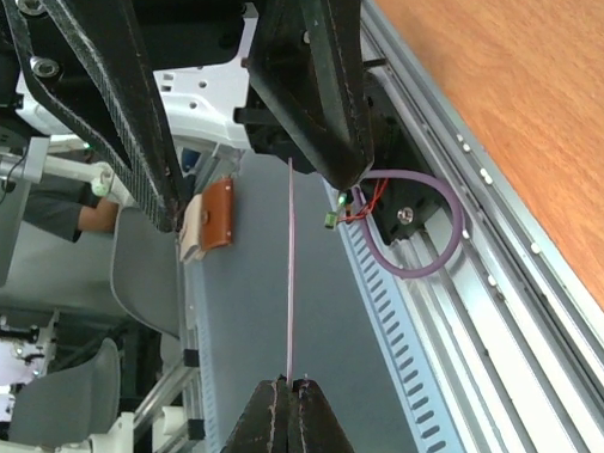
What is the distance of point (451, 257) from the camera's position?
361 millimetres

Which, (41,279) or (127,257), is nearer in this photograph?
(127,257)

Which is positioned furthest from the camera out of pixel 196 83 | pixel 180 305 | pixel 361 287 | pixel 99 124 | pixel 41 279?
pixel 41 279

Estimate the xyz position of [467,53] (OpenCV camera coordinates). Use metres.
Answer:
(0.140, -0.147, 0.405)

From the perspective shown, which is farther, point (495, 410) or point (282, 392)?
point (495, 410)

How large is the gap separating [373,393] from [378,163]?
0.678ft

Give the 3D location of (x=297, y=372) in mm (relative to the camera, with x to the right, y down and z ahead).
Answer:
(-5, 160, 512)

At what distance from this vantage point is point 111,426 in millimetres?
933

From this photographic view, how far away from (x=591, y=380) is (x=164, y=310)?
0.802m

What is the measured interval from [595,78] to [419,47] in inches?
7.41

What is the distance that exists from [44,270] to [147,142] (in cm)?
329.5

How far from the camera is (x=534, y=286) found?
1.029ft

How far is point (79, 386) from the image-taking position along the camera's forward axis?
157.2 centimetres

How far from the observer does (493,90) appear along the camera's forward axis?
0.373m

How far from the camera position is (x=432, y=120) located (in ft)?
1.394

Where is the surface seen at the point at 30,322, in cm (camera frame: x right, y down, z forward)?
(-181.1, 63.8, 303.7)

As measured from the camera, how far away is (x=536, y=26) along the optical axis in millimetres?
351

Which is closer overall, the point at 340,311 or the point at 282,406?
the point at 282,406

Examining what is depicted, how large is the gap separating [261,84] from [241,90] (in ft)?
0.793

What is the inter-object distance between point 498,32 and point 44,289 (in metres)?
3.254

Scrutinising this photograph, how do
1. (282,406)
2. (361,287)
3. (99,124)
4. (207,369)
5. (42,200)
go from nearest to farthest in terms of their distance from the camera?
1. (282,406)
2. (99,124)
3. (361,287)
4. (207,369)
5. (42,200)

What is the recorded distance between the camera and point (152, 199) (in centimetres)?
12.0

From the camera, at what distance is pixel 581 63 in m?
0.315
